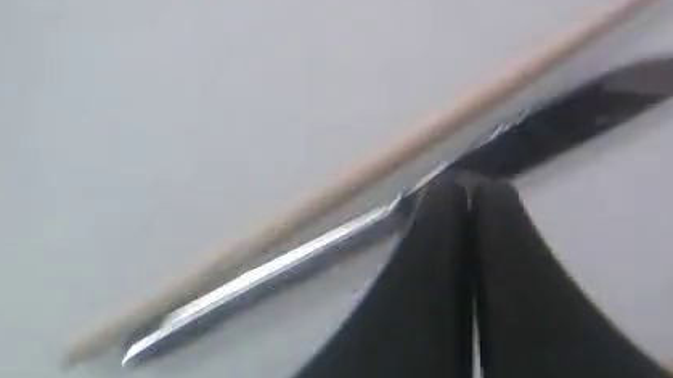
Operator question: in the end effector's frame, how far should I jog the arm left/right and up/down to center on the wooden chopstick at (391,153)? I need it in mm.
left 20 mm / down 38 mm
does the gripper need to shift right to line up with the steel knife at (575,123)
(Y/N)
Y
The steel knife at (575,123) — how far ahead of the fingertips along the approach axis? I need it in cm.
12.5 cm
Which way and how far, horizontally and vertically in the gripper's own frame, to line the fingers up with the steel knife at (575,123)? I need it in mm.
right 38 mm / down 26 mm
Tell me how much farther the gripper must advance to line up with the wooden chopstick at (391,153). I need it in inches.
5.0 in
